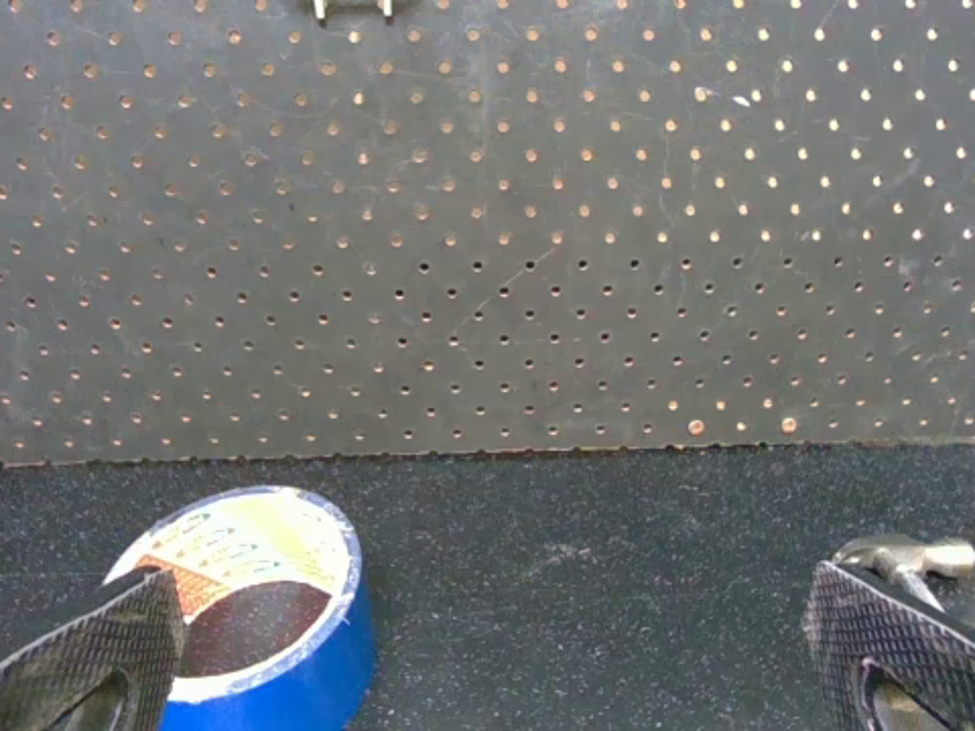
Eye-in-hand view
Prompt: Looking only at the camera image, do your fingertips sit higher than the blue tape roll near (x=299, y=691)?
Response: Yes.

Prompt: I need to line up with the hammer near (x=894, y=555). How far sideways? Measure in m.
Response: From here, 0.168 m right.

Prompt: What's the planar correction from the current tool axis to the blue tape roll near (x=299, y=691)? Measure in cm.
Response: You'd move 6.4 cm left and 11.5 cm down.

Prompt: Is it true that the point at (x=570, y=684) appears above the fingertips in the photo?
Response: No.

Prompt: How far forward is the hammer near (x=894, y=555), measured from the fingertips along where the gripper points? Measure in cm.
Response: About 14.2 cm, forward only.

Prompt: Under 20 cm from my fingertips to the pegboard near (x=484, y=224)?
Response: no

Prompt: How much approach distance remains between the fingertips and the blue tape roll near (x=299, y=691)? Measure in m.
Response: 0.062 m along the approach axis.

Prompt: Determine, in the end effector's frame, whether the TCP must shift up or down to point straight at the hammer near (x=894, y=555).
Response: It's down.

